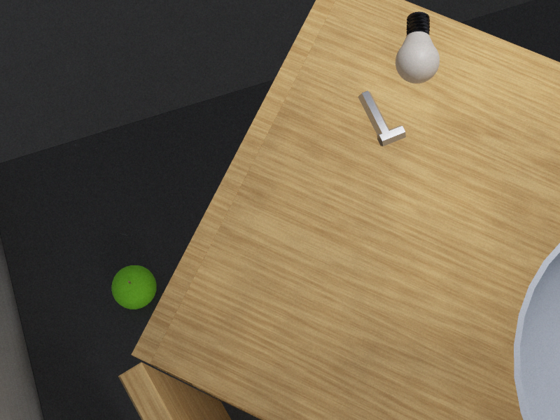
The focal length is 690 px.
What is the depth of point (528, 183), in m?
0.404
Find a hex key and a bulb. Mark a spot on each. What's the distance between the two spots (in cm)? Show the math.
Hex key: at (379, 121), depth ≈ 40.6 cm
Bulb: at (417, 51), depth ≈ 40.0 cm
Difference in the image plane ≈ 4.5 cm
Depth difference = 40.6 - 40.0 = 0.6 cm
Straight-line distance = √(difference in the image plane² + depth difference²) = √(4.5² + 0.6²) = 4.5 cm
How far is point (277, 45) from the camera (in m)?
2.211
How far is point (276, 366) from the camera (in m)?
0.371
